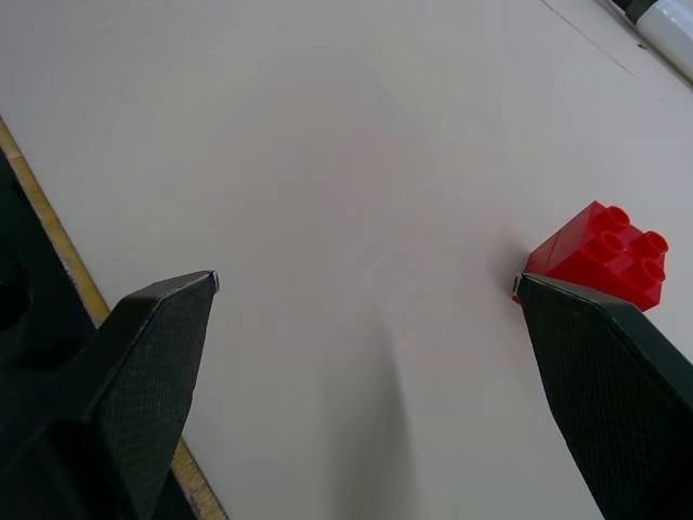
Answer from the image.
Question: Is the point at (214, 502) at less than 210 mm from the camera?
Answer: yes

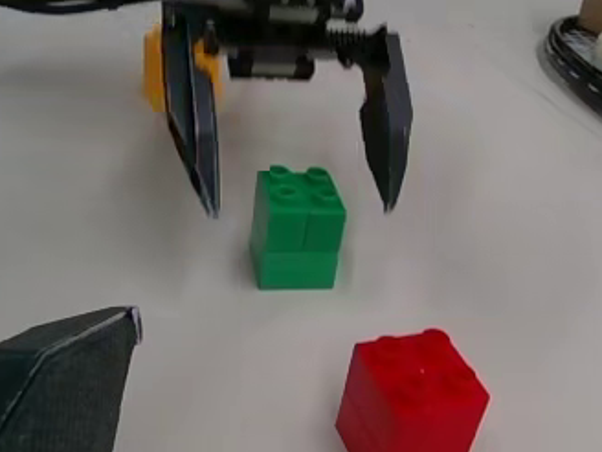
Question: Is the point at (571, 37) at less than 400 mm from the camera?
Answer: no

